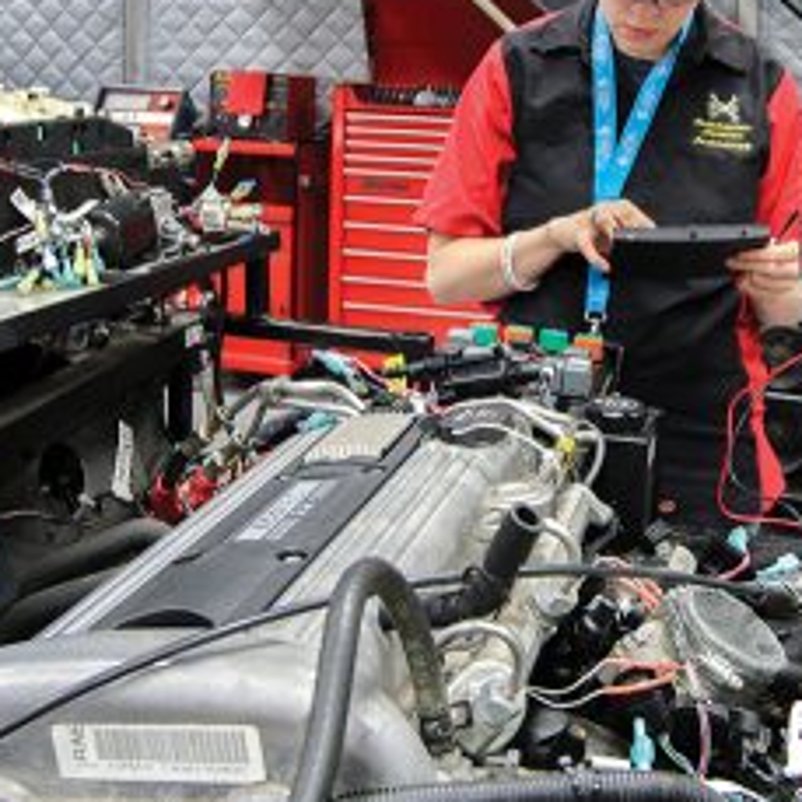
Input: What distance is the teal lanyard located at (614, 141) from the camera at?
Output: 5.7 feet
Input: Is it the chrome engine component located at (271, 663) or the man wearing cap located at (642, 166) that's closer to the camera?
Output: the chrome engine component
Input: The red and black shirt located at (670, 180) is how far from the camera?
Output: 5.6 feet
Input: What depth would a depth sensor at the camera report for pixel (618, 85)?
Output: 5.7 feet
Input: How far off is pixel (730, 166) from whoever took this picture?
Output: 5.6 feet
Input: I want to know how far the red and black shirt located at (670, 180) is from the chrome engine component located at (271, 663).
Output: 3.1 feet
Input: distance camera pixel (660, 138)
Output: 5.6 feet
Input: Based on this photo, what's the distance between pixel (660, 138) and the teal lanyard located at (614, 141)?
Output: 0.2 feet
